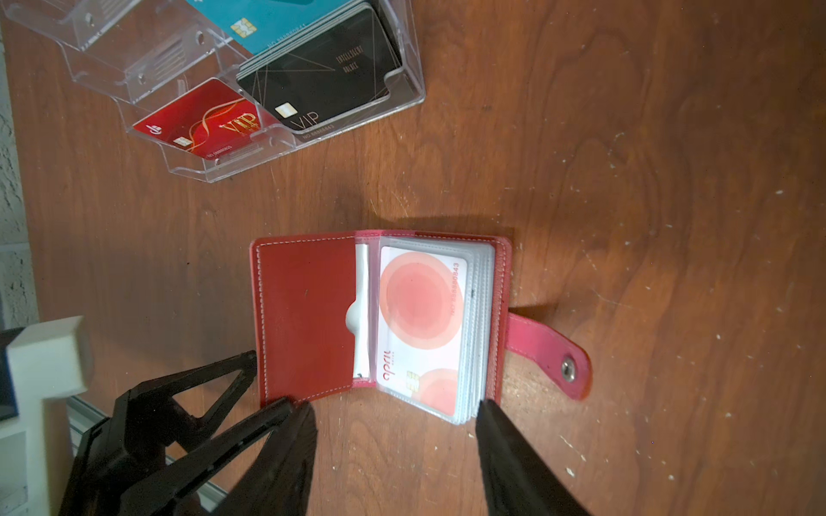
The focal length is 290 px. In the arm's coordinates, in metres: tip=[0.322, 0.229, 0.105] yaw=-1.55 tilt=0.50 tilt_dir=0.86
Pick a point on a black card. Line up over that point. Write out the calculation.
Black card: pixel (319, 81)
Spot straight below the gripper: (445, 327)
Error right in the image ≈ -0.070 m
Error up in the image ≈ 0.128 m
Image right, in the arm's axes = (cos(yaw), sin(yaw)) = (cos(-1.55), sin(-1.55)) = (0.021, -1.000)
Image up, in the arm's axes = (-sin(yaw), cos(yaw)) = (1.000, 0.021)
Move = error right · image right + error up · image up = -0.070 · (0.021, -1.000) + 0.128 · (1.000, 0.021) = (0.127, 0.073) m
Target = tip + move = (0.322, 0.229) + (0.127, 0.073) = (0.449, 0.302) m
Length of the move = √(0.127² + 0.073²) = 0.146 m
Lined up already (within 0.02 m)? 0.146 ≥ 0.02, so no
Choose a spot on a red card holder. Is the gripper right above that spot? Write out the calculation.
Red card holder: pixel (302, 267)
Spot straight below the gripper: (445, 327)
Error right in the image ≈ -0.079 m
Error up in the image ≈ 0.032 m
Image right, in the arm's axes = (cos(yaw), sin(yaw)) = (cos(-1.55), sin(-1.55)) = (0.021, -1.000)
Image up, in the arm's axes = (-sin(yaw), cos(yaw)) = (1.000, 0.021)
Move = error right · image right + error up · image up = -0.079 · (0.021, -1.000) + 0.032 · (1.000, 0.021) = (0.030, 0.080) m
Target = tip + move = (0.322, 0.229) + (0.030, 0.080) = (0.352, 0.309) m
Length of the move = √(0.030² + 0.080²) = 0.085 m
Lined up (within 0.02 m)? 0.085 ≥ 0.02, so no
